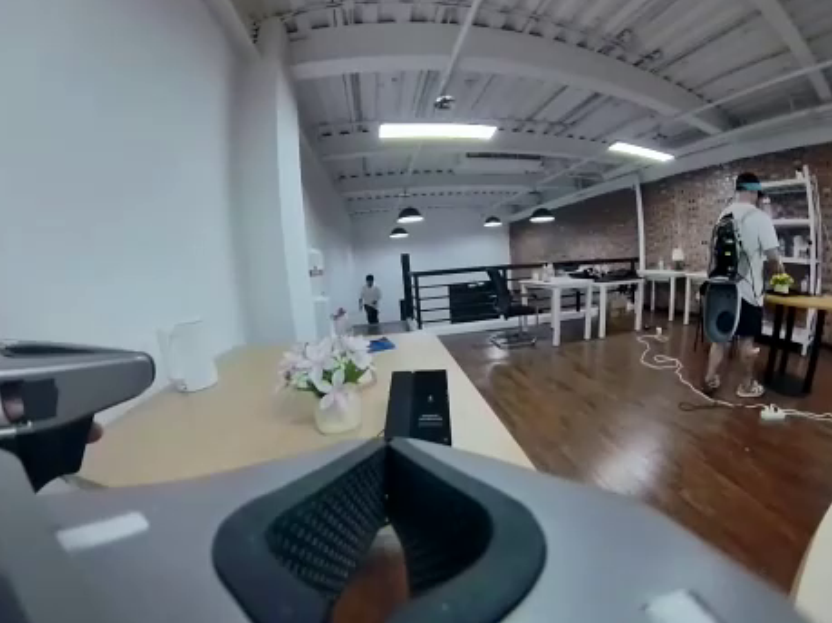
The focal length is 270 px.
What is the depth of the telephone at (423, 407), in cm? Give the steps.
Real span ≈ 11.4 cm
Endpoints: (386, 407), (448, 407)
Apparent span = 448 - 386 = 62 px
Distance from the camera = focal length × real span / apparent span = 270 × 11.4 / 62 = 49.6 cm
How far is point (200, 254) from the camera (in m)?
1.067
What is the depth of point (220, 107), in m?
1.154
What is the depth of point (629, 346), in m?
2.534
